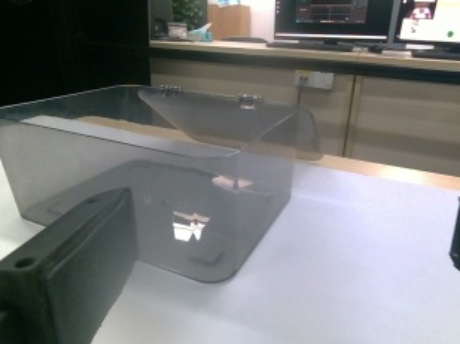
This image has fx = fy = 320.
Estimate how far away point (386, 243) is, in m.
0.282
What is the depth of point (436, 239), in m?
0.289
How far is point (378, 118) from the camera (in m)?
1.443
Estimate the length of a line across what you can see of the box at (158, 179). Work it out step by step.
Real size ≈ 25.4 cm
Endpoints: (2, 162), (289, 195)
Size in pixels = √((289 - 2)² + (195 - 162)²) = 289 px
